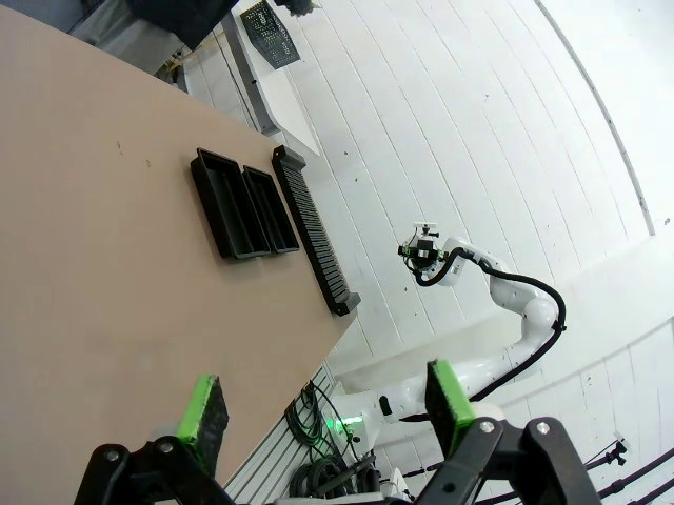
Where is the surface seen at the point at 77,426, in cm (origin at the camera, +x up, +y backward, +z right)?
(-13.5, -23.4, -20.7)

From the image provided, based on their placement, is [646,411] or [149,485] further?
[646,411]

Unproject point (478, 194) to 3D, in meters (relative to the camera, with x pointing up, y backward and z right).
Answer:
(0.359, -2.017, 0.796)

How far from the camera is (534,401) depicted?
1962mm

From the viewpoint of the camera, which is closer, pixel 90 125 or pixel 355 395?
pixel 90 125

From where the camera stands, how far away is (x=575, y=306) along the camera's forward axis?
1893 mm

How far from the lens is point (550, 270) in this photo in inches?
76.11

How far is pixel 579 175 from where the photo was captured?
185.9cm

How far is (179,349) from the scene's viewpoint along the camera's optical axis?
399 millimetres

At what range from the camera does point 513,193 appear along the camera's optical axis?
1.968 m

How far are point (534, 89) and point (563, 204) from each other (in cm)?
70.1

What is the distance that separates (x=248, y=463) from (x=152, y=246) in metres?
0.469

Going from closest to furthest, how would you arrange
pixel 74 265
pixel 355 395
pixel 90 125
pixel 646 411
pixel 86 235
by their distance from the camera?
pixel 74 265
pixel 86 235
pixel 90 125
pixel 355 395
pixel 646 411

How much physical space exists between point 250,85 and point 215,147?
679mm

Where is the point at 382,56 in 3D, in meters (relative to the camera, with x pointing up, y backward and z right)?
(1.232, -2.093, 0.283)

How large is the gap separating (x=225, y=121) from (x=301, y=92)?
1.626 m

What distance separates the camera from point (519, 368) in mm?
880

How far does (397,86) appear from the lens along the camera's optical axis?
2.088 meters

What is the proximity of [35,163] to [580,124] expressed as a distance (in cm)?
243.2

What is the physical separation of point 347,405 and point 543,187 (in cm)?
165.8

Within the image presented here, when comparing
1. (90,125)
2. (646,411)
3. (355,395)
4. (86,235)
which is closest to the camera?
(86,235)

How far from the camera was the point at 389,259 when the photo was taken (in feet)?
7.026
